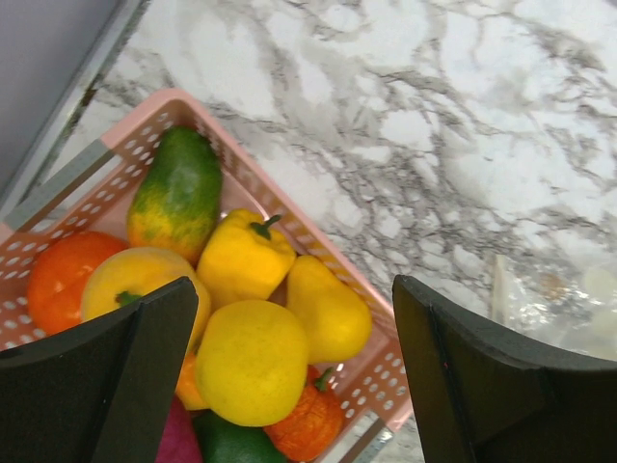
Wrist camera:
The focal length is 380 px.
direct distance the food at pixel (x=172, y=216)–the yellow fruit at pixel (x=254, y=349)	12.0 centimeters
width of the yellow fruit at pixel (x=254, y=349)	6.8 centimeters
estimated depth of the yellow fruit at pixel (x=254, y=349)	22.5 centimeters
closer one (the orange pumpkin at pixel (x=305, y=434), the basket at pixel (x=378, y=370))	the orange pumpkin
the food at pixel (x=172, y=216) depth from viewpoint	27.9 centimeters
